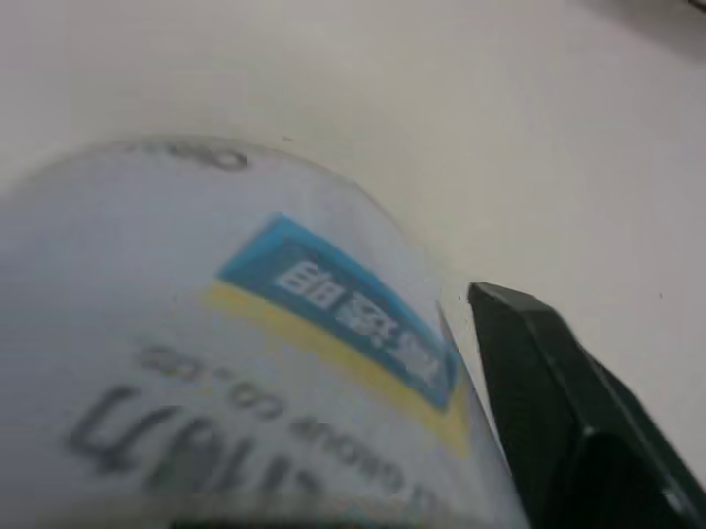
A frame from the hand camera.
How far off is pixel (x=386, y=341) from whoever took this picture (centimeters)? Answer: 6.7 cm
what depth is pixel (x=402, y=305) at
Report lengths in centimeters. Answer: 7.9 cm
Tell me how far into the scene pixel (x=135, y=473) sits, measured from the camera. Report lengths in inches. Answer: 1.8 in
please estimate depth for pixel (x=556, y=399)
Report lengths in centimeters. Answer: 6.2 cm
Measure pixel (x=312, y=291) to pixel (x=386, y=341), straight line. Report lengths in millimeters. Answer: 14 mm
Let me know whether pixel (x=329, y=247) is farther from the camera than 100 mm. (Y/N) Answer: N
